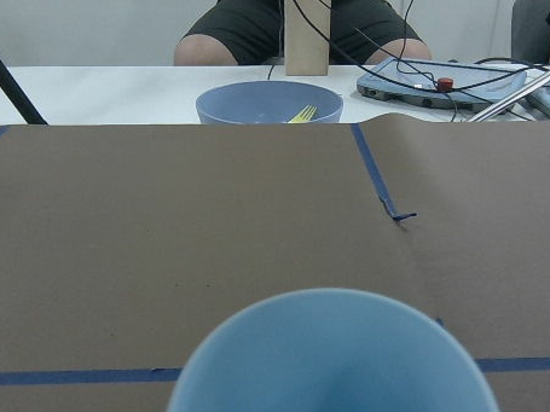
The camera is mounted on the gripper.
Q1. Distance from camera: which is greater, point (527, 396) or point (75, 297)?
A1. point (75, 297)

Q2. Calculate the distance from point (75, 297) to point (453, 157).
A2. around 38.6cm

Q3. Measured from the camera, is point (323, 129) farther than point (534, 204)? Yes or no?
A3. yes

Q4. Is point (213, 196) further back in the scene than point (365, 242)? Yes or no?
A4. yes

